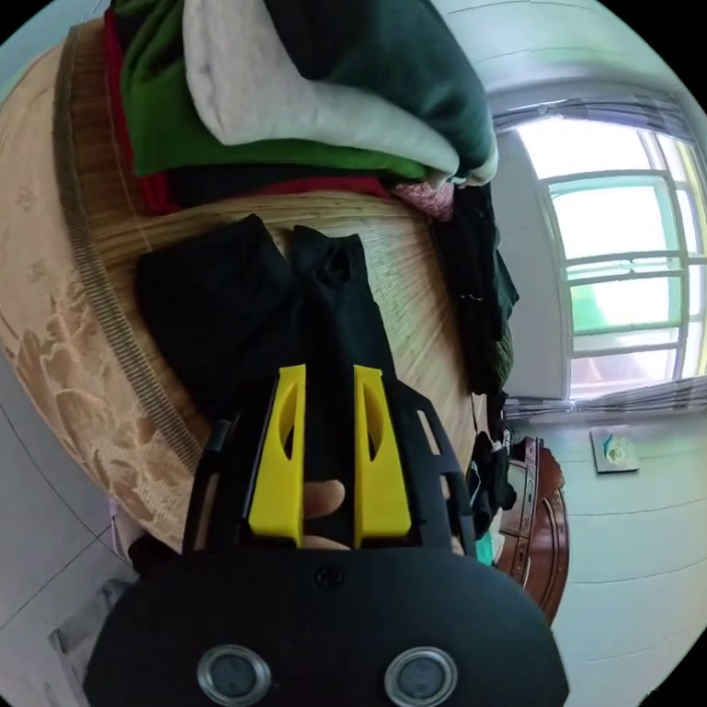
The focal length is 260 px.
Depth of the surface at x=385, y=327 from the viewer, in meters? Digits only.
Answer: 0.425
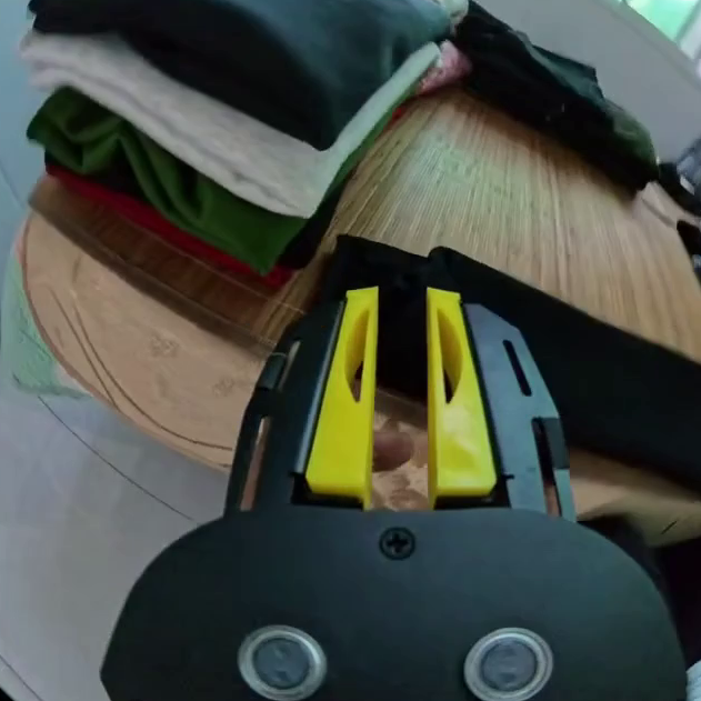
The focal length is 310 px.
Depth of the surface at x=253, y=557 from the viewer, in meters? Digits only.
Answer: 0.052
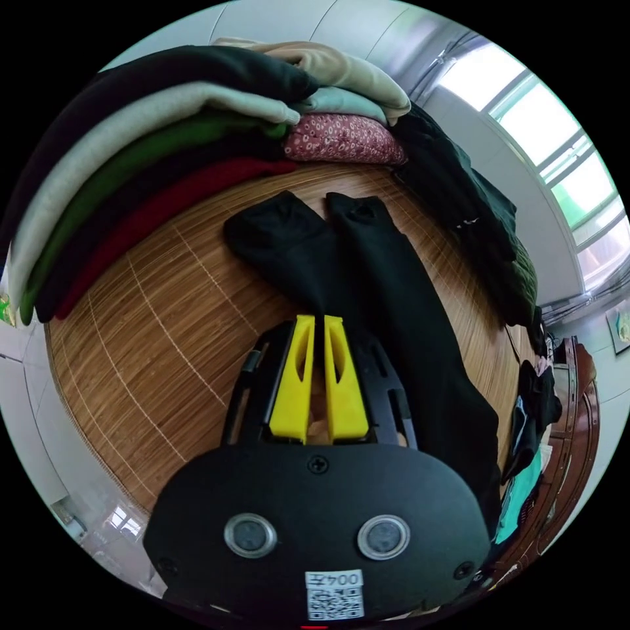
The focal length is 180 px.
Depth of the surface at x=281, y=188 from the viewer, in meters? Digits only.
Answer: 0.264
